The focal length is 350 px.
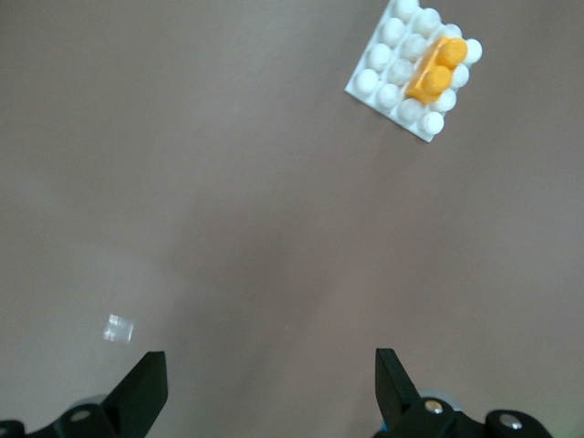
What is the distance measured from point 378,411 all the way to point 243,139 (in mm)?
414

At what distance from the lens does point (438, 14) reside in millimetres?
412

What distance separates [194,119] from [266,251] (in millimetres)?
174

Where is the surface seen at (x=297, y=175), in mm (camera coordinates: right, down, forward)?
(4, -57, 425)

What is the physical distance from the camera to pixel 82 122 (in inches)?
14.79

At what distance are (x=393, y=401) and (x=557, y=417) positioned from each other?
2.070ft

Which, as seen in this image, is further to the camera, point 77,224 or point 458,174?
point 458,174

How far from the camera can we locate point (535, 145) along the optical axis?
1.558 ft

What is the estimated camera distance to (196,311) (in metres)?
0.428

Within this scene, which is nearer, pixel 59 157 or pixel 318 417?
pixel 59 157

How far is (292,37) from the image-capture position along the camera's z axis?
0.400 m

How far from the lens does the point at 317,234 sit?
44.0 centimetres

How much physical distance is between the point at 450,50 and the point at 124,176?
1.247ft

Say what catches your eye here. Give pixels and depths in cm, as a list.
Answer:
- yellow block [436,73]: 38.1 cm

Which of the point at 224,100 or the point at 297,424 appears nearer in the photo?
the point at 224,100

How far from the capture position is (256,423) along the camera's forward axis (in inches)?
18.32

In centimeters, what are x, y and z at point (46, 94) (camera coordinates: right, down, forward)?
(-25.9, -13.4, 36.6)

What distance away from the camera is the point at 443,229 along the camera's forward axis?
0.470 metres
